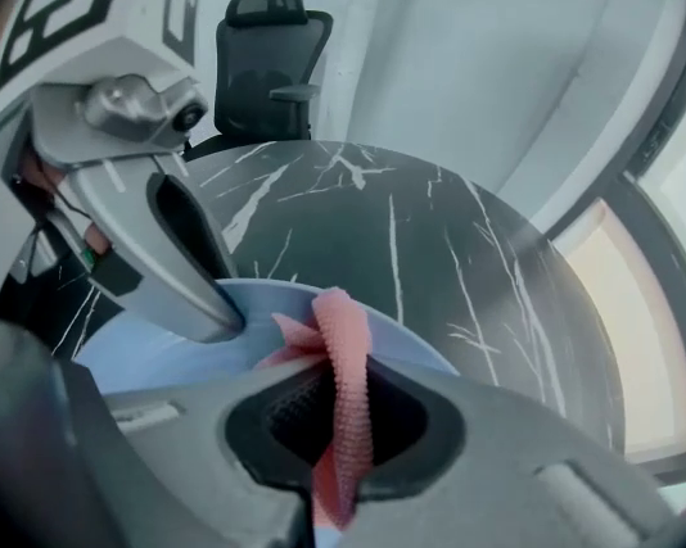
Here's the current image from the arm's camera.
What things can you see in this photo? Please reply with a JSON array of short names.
["robot grippers", "pink cloth", "light blue round container", "dark marble-patterned table", "black office chair"]
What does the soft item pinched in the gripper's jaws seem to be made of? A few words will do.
Textured fabric
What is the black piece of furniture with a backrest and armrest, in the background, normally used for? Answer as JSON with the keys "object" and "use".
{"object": "office chair", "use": "sitting on, usually at a desk or table"}
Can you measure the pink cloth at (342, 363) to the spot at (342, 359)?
2 millimetres
